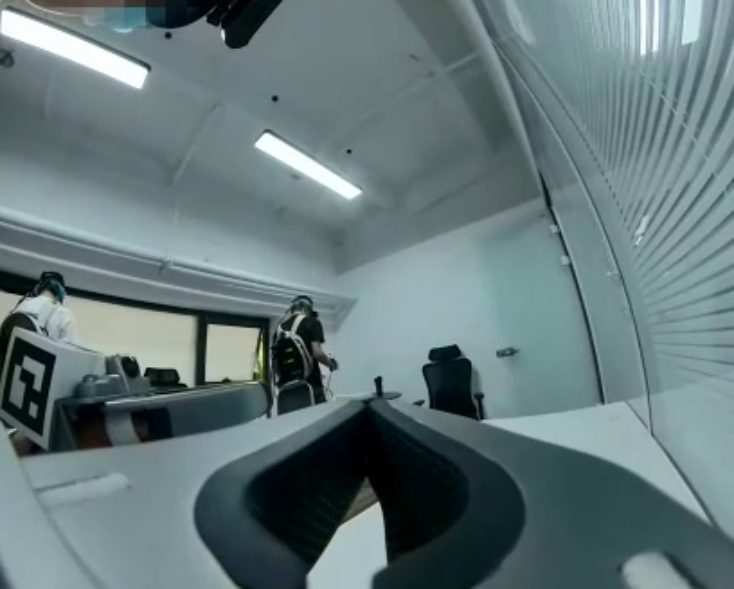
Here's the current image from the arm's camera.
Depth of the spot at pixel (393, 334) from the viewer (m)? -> 3.56 m or so.
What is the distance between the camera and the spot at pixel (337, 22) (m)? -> Around 1.54 m.
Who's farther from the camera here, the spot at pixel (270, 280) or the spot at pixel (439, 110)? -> My answer is the spot at pixel (270, 280).
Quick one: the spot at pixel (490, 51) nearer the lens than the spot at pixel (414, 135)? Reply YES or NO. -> YES.
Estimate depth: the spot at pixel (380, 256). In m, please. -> Maybe 3.91 m.
